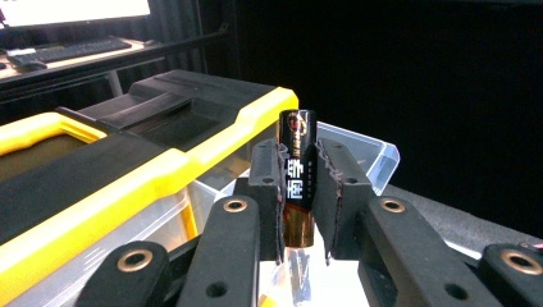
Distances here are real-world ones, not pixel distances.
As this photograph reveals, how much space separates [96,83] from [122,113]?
1.591 meters

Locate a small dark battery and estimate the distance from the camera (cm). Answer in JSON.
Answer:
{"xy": [297, 175], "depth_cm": 9.7}

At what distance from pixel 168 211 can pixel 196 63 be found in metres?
1.549

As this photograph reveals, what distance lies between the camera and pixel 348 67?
1158mm

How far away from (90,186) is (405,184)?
144.2 cm

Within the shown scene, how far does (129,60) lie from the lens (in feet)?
3.497

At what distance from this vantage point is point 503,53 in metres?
0.857

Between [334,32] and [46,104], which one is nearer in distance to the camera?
[334,32]

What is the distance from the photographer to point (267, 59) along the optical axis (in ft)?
4.500

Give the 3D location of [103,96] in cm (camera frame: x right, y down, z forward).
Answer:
(-95.0, -32.5, 155.9)

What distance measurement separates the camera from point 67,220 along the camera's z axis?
4.67 inches

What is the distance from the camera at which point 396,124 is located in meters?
1.194

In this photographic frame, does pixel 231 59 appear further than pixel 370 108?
Yes

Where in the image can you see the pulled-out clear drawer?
(368, 156)

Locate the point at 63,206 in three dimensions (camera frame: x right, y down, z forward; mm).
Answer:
(-95, 24, 126)

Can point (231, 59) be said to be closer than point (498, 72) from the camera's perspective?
No

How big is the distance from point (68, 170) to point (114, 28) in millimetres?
1536

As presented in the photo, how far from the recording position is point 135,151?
16.6cm

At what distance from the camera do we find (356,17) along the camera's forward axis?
1.043 meters
